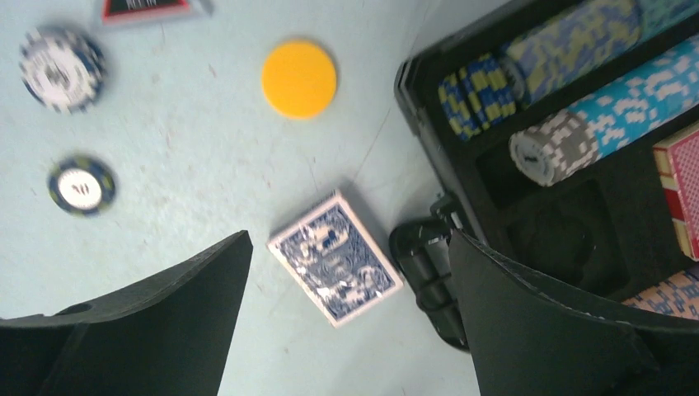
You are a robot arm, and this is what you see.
### What advance is still needed to bring the fingertips level with the blue deck seen at (334, 269) in metres? A rough figure will do.
0.04m from the fingertips.

### Is the chip rows seen at (593, 124) beyond where the jaws end up after a 0.19m advance along their pointing direction? Answer yes or no.
no

### fingertips—the red deck seen at (680, 186) distance in metres? A rough figure will do.
I estimate 0.23m.

### I need to line up with the handle seen at (424, 264). How far sideways in metres? A rough figure will do.
0.06m right, more or less.

### how much to nudge the hand left or right for the chip rows seen at (593, 124)
Report lengths in metres. A rough figure will do.
Should be 0.14m right.

